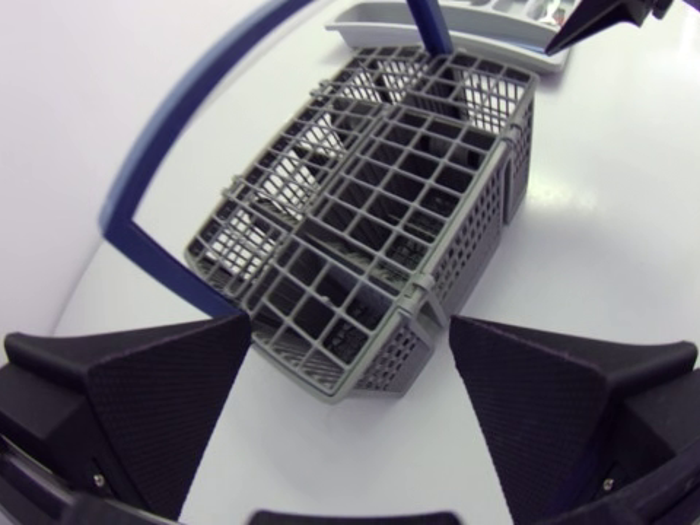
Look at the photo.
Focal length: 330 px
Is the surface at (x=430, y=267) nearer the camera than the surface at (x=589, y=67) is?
Yes.
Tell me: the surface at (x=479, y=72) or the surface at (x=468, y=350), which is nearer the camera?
The surface at (x=468, y=350).
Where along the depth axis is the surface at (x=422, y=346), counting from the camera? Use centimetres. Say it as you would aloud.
Twenty centimetres.
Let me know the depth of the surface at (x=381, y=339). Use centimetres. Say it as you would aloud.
Fourteen centimetres.
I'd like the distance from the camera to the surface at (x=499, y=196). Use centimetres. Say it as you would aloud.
Eighteen centimetres.
